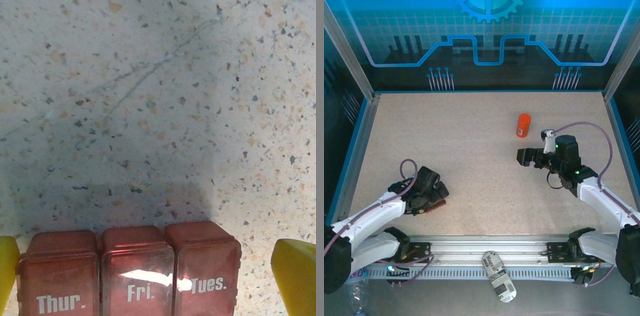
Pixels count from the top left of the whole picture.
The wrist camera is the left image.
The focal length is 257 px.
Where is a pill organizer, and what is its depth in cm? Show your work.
Position in the image: (134, 273)
Edges: (16, 268), (238, 268)
Size in the image = 238 - 16 = 222 px
Actual size ≈ 8.1 cm
Depth = focal length × actual size / size in the image = 257 × 8.1 / 222 = 9.4 cm
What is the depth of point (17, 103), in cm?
9.6
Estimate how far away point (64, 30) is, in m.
0.10
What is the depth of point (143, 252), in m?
0.09
